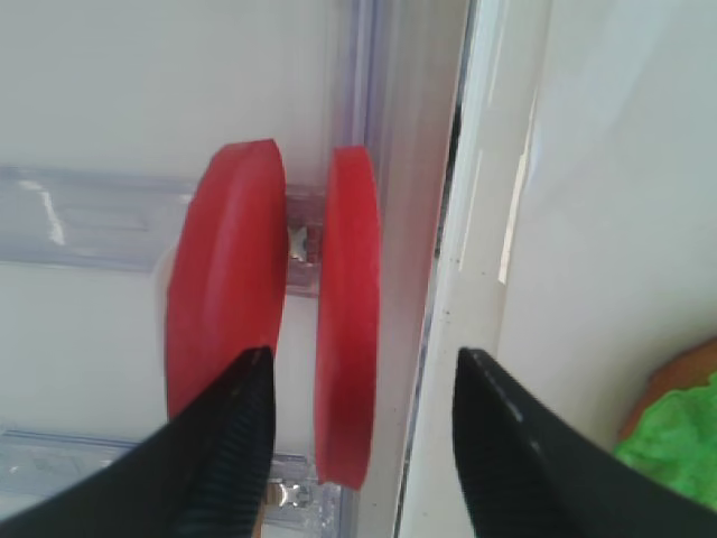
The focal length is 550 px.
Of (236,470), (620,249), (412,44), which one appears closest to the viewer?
(236,470)

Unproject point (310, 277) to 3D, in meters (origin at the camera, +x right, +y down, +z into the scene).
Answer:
(-0.017, 0.011, 0.186)

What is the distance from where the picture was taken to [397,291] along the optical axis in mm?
189

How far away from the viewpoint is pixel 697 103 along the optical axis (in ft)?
0.512

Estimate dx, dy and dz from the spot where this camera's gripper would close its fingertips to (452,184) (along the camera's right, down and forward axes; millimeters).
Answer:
(28, -47, 49)

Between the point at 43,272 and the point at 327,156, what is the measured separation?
0.112 m

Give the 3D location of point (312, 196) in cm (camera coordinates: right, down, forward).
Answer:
(-1.5, -1.5, 17.5)

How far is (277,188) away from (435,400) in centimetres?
10.9

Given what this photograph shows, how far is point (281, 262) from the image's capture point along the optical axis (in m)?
0.163

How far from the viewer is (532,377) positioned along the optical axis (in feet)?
0.656

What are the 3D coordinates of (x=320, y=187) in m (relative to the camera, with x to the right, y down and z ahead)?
(-0.012, -0.018, 0.174)

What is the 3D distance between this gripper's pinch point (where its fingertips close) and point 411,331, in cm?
7.6

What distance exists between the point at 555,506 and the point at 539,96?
0.123m

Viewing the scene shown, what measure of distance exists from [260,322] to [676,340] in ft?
0.468

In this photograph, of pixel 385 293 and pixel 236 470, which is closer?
pixel 236 470

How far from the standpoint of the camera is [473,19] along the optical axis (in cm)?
15.0

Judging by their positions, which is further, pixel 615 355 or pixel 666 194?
pixel 615 355

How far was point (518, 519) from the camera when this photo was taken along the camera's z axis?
7.8cm

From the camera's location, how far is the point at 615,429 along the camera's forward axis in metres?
0.207

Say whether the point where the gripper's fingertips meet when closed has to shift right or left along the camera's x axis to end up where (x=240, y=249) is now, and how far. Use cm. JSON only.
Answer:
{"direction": "left", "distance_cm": 2.5}

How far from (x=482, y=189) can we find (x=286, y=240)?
0.206 ft

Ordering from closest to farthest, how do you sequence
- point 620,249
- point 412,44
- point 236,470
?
point 236,470 → point 412,44 → point 620,249

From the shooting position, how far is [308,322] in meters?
0.197

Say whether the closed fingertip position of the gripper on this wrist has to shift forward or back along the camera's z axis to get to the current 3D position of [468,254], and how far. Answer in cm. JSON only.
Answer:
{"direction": "forward", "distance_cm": 6.0}

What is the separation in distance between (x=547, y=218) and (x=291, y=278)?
8.6 centimetres

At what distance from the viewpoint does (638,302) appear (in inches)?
7.23

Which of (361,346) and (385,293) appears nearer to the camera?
(361,346)
